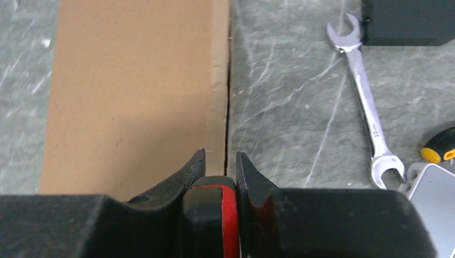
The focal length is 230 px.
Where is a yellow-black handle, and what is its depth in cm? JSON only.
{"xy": [440, 146], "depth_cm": 26.0}
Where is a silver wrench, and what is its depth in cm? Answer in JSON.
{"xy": [366, 96], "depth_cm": 28.6}
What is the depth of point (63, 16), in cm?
23.8
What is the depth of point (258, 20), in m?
0.305
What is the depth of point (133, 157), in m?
0.227
